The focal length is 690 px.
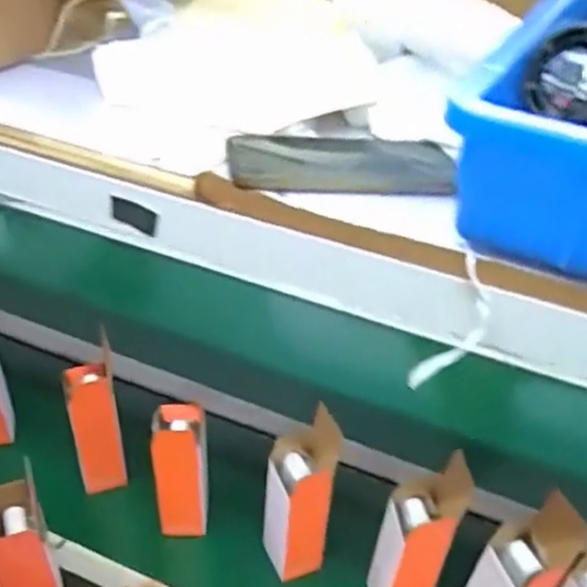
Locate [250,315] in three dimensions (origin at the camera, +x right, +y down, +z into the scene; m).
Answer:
(-0.094, 0.060, 1.487)

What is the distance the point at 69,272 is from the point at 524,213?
1.39m

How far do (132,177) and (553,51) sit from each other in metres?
0.28

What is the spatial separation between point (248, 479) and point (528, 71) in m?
0.69

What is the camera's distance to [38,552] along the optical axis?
2.082 feet

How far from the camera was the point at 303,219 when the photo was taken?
45.8 centimetres

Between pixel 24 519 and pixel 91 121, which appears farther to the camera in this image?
pixel 24 519

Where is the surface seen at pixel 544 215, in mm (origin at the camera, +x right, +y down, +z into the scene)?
(132, -36, 383)

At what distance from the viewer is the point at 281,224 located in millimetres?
466

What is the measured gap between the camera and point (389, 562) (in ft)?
2.43

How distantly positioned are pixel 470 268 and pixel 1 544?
504 millimetres

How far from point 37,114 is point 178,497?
1.512ft

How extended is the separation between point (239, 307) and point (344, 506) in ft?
1.96

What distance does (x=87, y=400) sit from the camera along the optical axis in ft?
2.68

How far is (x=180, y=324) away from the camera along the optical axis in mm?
1479

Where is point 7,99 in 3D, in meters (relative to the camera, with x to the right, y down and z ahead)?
(-0.223, -0.142, 0.569)

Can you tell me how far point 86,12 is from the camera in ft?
2.27

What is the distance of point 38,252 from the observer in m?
1.60

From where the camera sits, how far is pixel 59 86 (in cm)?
64.7
